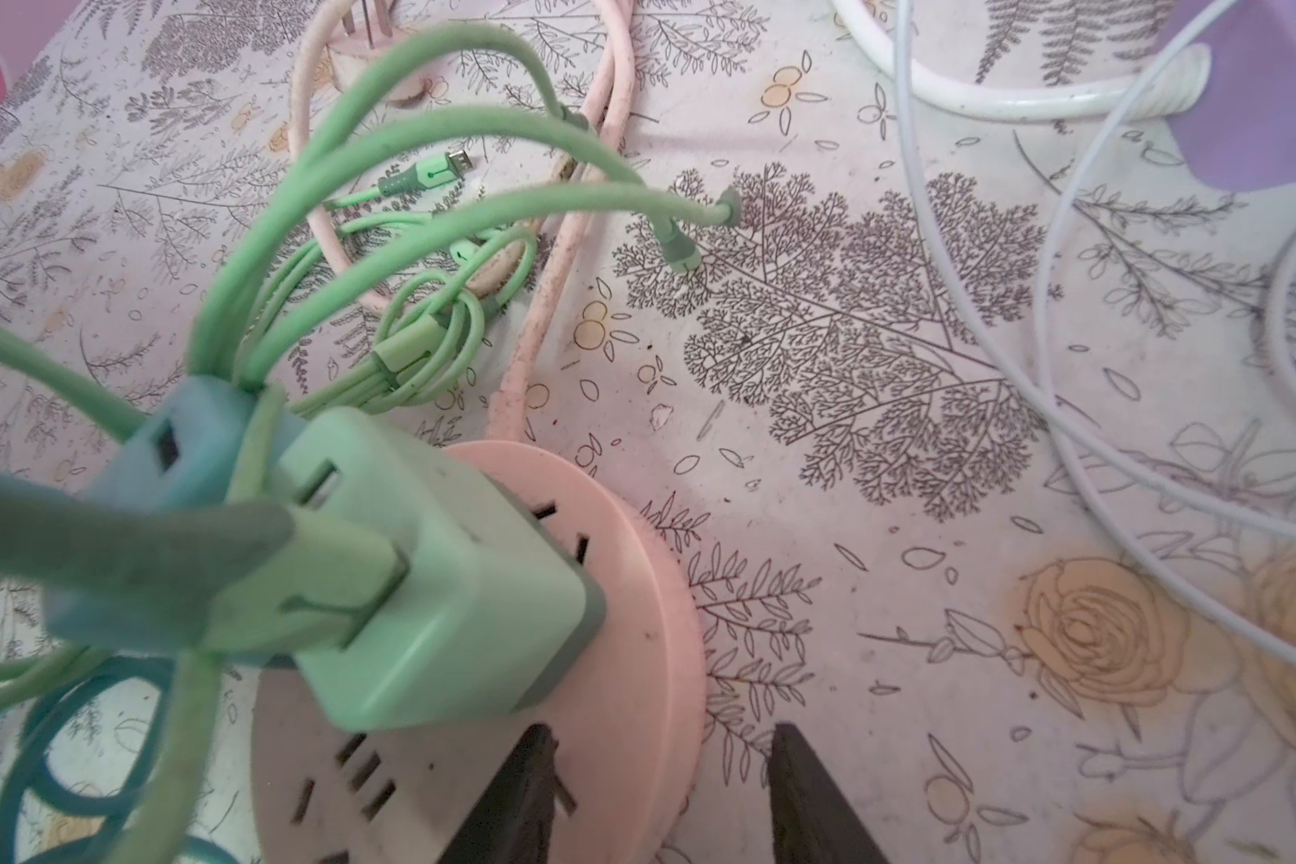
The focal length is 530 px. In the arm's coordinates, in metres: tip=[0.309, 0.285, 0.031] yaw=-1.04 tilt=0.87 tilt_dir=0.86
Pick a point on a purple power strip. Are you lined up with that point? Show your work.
Purple power strip: at (1259, 139)
Spot straight below the gripper: (657, 757)
Error right in the picture ≈ 0.129 m
Error up in the picture ≈ 0.113 m
Picture right, in the arm's axes = (cos(yaw), sin(yaw)) = (cos(-1.04), sin(-1.04)) = (0.506, -0.862)
Picture up, in the arm's axes = (-sin(yaw), cos(yaw)) = (0.862, 0.506)
Move = error right × picture right + error up × picture up = 0.129 × (0.506, -0.862) + 0.113 × (0.862, 0.506) = (0.163, -0.054) m
Goal = tip + move = (0.309, 0.285) + (0.163, -0.054) = (0.472, 0.231) m
Distance to move = √(0.163² + (-0.054)²) = 0.172 m
Lined up (within 0.02 m)? 0.172 ≥ 0.02, so no
